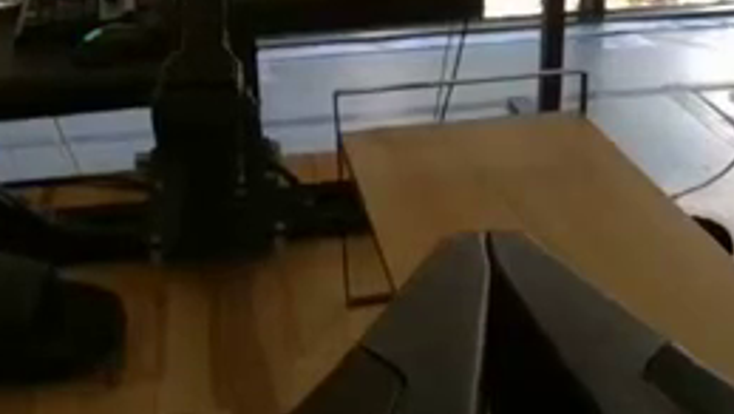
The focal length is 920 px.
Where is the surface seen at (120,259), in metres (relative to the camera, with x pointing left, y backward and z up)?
(0.218, -0.831, -0.045)

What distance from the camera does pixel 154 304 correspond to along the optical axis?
0.766m

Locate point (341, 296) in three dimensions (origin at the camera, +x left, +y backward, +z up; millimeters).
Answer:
(20, -773, -72)

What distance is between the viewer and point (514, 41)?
3557 millimetres

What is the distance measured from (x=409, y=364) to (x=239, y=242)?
0.759 m

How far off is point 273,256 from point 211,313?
0.098 m

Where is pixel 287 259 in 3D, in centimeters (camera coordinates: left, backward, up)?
(6.9, -82.5, -4.5)

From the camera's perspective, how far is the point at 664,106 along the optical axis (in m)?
3.260

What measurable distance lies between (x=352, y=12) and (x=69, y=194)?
421mm

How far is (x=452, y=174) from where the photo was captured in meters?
0.624

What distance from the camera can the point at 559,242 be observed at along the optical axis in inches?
21.22

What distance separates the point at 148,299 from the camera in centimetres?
77.5

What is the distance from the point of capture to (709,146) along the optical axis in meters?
2.972

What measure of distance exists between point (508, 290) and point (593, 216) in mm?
497

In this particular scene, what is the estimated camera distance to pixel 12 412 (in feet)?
2.146

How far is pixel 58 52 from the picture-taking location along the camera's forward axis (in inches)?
44.23
